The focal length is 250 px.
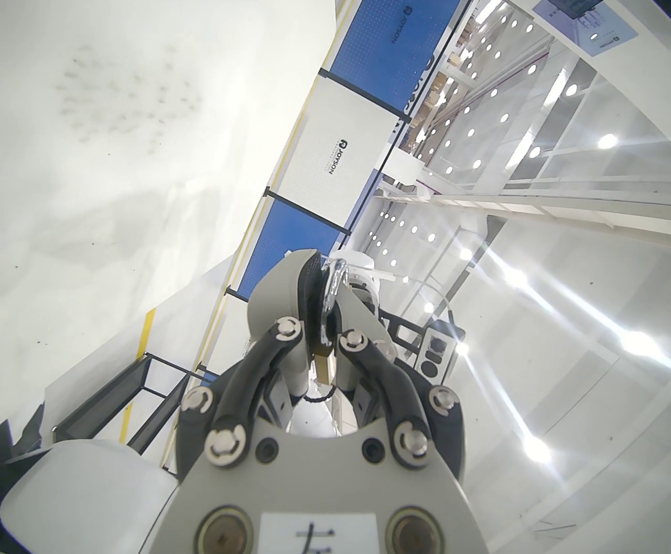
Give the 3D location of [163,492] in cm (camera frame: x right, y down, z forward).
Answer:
(-26.7, 35.0, 38.1)

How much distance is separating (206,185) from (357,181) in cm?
294.3

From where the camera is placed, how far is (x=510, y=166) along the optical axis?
6.873 m

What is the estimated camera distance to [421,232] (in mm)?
9775

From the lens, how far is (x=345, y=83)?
8.805 feet

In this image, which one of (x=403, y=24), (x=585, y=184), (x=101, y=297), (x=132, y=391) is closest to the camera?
(x=101, y=297)

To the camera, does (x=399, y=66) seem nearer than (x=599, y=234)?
Yes

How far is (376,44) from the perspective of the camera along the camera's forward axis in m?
2.514

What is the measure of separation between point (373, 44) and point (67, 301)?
11.360 ft

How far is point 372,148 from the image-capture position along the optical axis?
290.3cm

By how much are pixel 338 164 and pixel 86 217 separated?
3111mm

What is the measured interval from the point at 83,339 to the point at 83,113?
25.6 cm

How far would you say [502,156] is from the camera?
703.9cm

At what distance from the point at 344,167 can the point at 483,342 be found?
7.471 m

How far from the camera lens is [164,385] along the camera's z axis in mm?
3005

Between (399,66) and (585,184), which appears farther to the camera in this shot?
(585,184)

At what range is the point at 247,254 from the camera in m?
3.558

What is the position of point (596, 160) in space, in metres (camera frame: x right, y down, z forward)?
(5.742, -2.507, 4.828)

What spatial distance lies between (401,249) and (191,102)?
10.641 meters

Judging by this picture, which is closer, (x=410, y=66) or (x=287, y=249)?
(x=410, y=66)

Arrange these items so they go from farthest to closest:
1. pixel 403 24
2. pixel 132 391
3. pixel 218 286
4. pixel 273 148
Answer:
pixel 218 286, pixel 403 24, pixel 132 391, pixel 273 148

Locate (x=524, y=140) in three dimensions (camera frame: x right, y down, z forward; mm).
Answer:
(5310, -3695, 6380)

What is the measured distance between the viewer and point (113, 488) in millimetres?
350
